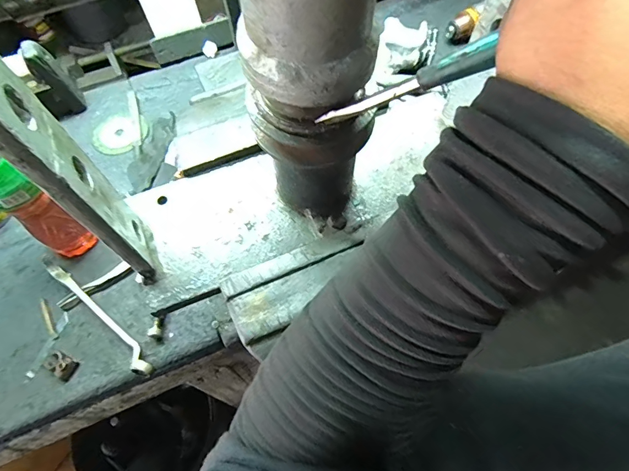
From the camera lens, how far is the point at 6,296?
0.580 meters

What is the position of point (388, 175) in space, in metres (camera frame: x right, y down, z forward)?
(0.063, -0.051, 0.330)

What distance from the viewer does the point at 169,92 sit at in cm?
76.6

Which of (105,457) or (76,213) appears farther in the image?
(105,457)

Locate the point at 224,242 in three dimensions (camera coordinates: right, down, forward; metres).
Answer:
(-0.071, 0.006, 0.305)

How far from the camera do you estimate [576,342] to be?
4.196ft

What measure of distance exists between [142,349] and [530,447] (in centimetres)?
48.3

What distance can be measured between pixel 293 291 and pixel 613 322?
142.8cm

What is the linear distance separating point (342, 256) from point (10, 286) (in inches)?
22.58

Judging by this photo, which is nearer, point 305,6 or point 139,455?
point 305,6

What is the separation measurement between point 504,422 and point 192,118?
34.8 centimetres

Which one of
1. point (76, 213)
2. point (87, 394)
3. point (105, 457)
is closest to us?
point (76, 213)

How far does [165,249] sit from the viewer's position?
0.300 m

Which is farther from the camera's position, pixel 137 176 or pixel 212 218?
pixel 137 176

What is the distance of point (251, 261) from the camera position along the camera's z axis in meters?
0.297

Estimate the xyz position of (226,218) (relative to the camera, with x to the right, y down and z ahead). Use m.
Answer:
(-0.072, -0.014, 0.313)

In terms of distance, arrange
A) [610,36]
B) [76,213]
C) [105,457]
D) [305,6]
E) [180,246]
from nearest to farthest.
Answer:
[610,36], [305,6], [76,213], [180,246], [105,457]

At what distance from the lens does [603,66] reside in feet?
0.356

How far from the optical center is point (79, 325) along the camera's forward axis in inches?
21.60

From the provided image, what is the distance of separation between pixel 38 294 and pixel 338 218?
0.513m

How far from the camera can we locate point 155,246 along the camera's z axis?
0.301 metres

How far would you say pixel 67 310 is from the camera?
0.560 m

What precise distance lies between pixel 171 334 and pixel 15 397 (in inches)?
8.40
